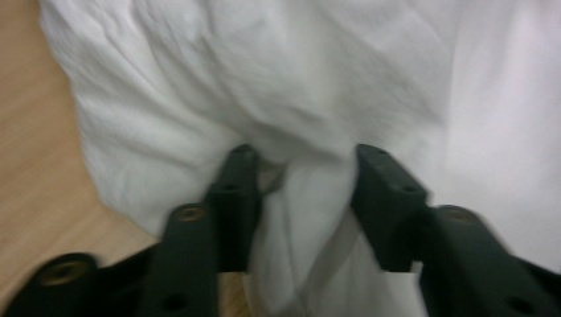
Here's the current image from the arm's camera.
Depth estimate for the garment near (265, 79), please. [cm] 12.6
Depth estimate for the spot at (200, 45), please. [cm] 13.2
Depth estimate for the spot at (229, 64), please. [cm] 12.8
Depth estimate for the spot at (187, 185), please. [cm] 11.6
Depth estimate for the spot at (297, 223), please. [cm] 9.6
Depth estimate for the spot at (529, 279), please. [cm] 5.2
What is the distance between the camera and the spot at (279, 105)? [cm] 12.2
